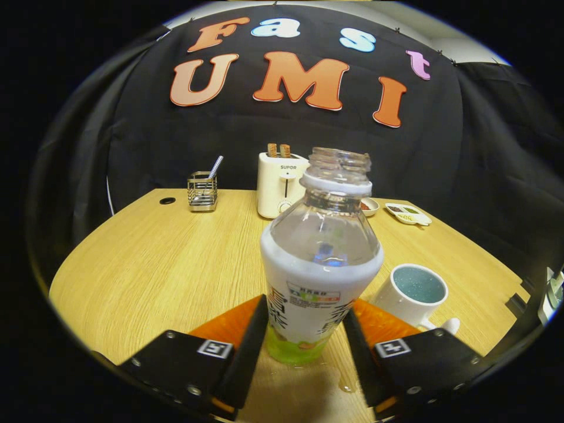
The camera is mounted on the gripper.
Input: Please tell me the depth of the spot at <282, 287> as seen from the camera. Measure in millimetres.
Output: 82 mm
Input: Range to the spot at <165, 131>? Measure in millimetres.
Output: 579 mm
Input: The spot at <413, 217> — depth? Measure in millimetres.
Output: 511 mm
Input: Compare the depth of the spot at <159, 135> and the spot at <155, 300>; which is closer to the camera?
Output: the spot at <155, 300>
